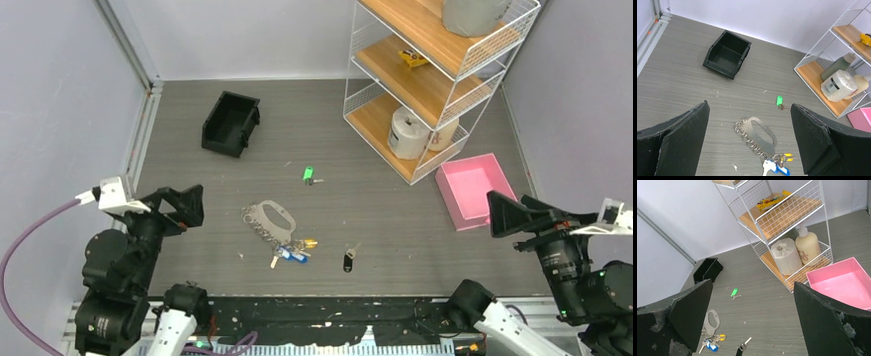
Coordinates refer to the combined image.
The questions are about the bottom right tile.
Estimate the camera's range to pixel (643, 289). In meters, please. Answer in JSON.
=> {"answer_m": 0.829}
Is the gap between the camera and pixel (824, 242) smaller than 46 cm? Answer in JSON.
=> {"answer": false}
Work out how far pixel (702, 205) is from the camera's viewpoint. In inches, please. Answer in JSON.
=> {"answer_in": 31.9}
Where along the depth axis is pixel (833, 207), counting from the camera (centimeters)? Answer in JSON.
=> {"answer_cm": 67.1}
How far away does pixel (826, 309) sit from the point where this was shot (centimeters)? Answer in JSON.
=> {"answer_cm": 8.3}
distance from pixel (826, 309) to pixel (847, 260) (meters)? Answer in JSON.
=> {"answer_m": 0.434}
